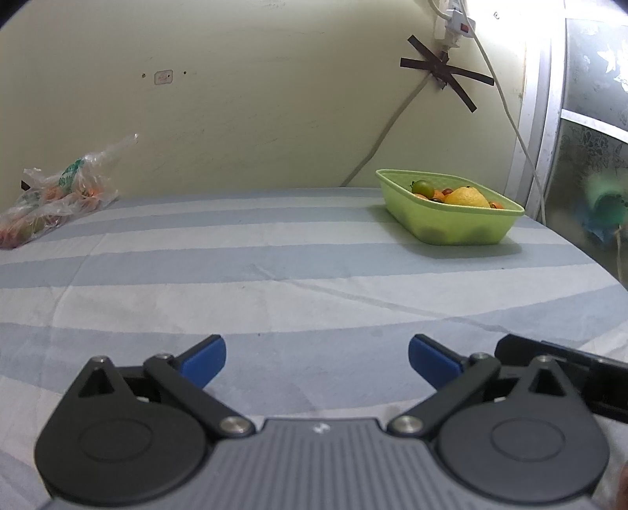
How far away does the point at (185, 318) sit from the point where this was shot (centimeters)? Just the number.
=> 19.8
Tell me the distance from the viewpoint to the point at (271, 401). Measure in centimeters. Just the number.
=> 14.9
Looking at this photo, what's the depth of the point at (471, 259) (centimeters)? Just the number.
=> 29.5
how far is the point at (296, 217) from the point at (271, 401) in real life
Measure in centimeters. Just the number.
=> 25.9
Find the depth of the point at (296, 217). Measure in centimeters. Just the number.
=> 36.7
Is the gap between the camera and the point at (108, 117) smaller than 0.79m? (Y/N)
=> Y.
